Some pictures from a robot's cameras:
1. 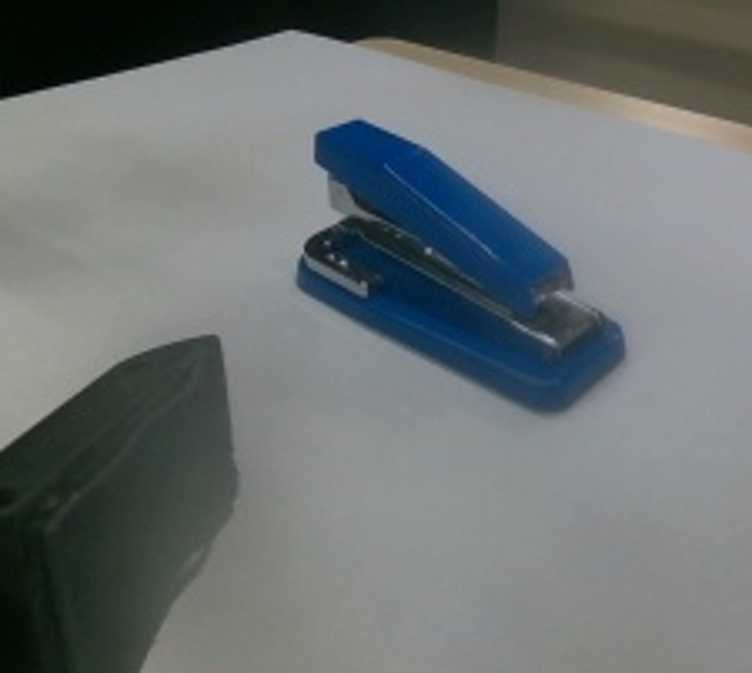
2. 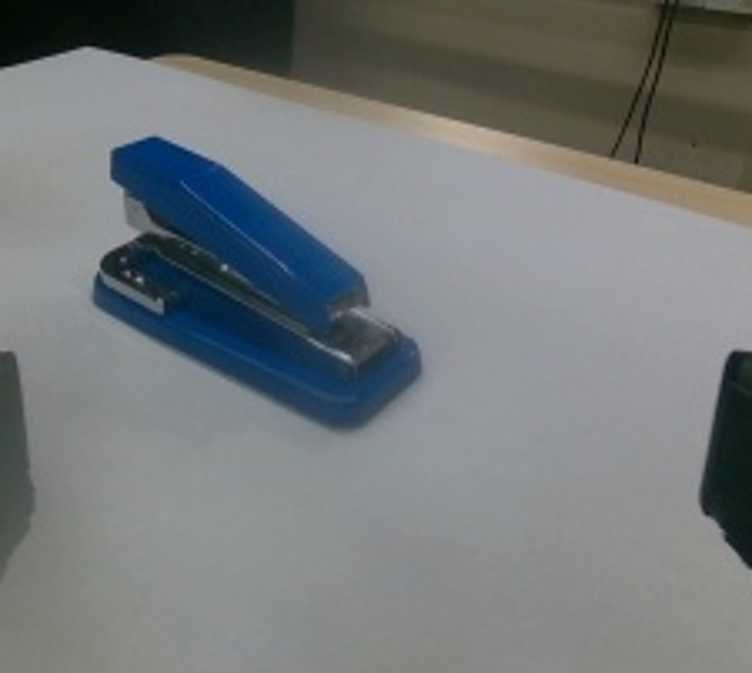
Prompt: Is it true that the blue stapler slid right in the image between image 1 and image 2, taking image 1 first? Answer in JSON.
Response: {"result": "no"}

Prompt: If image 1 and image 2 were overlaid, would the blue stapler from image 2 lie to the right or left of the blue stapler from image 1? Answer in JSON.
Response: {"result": "left"}

